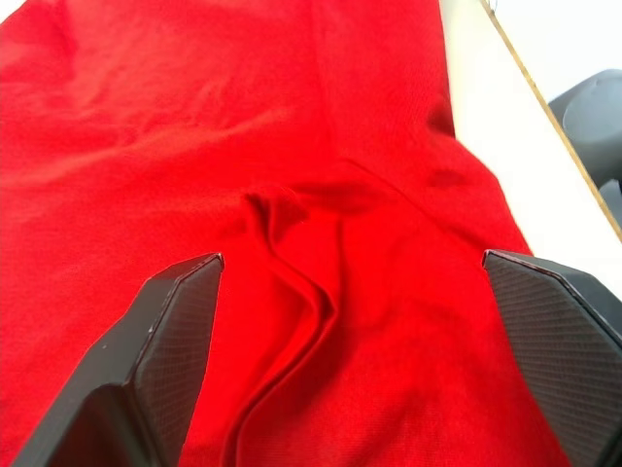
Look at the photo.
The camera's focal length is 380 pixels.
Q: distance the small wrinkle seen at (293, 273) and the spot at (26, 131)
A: about 16.6cm
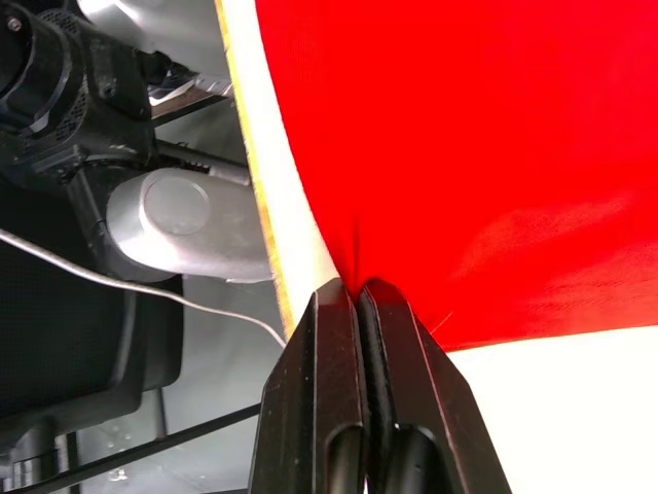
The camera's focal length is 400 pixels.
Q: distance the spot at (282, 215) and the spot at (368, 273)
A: about 5.7cm
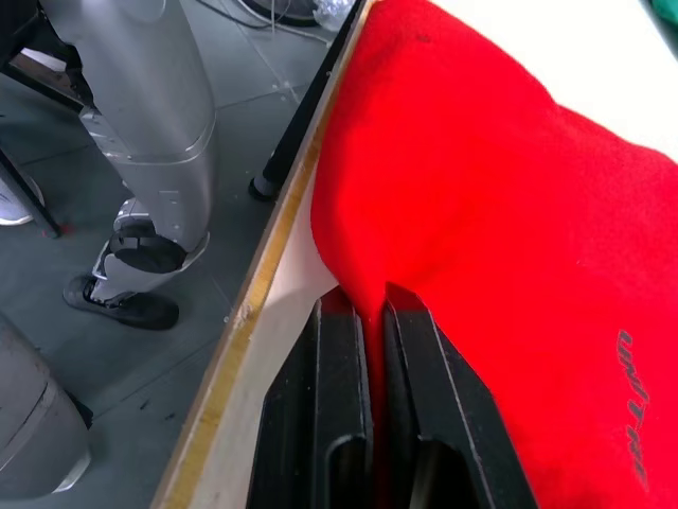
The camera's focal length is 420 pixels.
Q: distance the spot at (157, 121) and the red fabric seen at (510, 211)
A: about 28.0cm
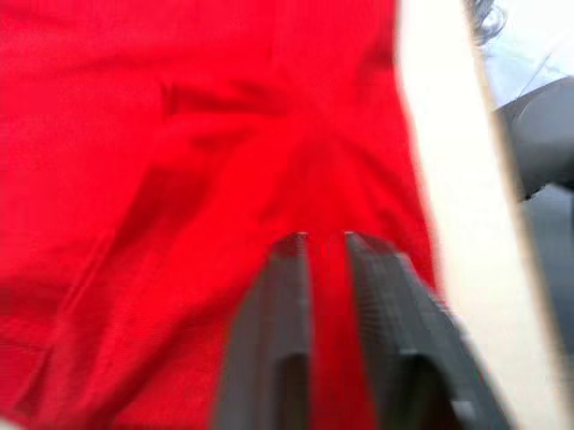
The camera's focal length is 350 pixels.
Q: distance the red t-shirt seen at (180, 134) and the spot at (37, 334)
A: about 7.9cm
